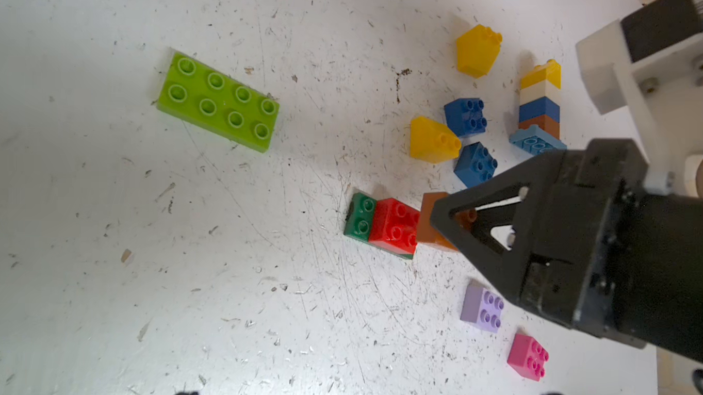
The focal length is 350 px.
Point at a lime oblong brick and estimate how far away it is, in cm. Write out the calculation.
Position in the image: (201, 97)
Endpoints: (209, 130), (230, 78)
Size in the image = sqrt((230 - 209)^2 + (130 - 78)^2) = 56 px
Real size ≈ 3.3 cm
Distance from the camera = focal length * real size / size in the image = 350 * 3.3 / 56 = 20.6 cm
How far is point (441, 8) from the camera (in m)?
0.34
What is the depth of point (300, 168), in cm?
24.2
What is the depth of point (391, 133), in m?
0.29
